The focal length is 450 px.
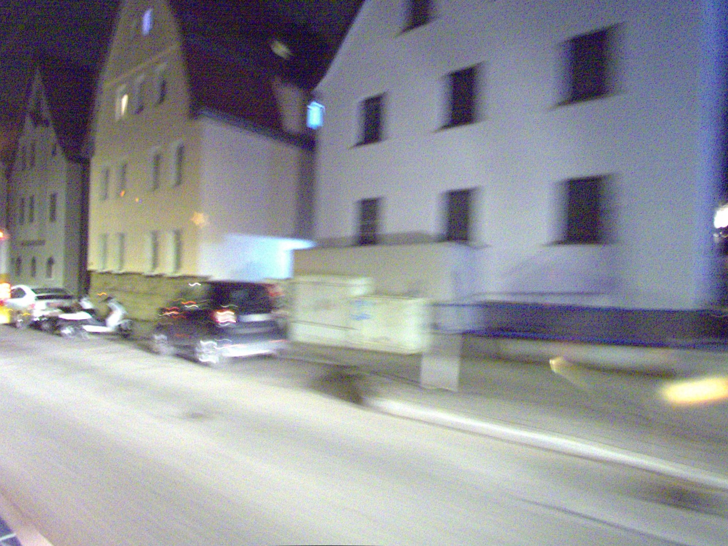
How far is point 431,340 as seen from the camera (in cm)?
947

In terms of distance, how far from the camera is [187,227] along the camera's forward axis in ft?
49.2

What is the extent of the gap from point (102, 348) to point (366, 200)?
8.22m

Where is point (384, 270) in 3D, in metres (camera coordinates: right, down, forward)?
(0.48, -0.05, 11.02)

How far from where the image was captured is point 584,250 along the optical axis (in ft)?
33.3

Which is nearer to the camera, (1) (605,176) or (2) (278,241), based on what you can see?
(1) (605,176)

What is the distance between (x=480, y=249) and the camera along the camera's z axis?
11458 millimetres

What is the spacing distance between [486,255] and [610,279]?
2700 millimetres

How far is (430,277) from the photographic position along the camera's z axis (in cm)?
1028

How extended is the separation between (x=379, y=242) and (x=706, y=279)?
6439 mm

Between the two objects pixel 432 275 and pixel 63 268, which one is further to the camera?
pixel 63 268

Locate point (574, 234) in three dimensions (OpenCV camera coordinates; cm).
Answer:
(463, -82, 1043)

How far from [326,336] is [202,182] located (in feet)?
24.5

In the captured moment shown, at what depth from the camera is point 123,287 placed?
1809cm

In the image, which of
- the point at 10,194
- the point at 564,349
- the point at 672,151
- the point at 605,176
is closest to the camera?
the point at 564,349

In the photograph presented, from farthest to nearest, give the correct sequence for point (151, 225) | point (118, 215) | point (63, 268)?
point (63, 268)
point (118, 215)
point (151, 225)

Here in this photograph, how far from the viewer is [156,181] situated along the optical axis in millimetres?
16897

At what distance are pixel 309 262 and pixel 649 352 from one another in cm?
802

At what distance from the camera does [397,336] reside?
9.30 metres

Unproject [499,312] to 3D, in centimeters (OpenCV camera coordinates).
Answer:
(322, 91, 1117)

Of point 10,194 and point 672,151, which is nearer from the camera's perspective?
point 672,151

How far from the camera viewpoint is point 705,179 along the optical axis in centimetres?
896

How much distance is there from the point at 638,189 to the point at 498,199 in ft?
9.25
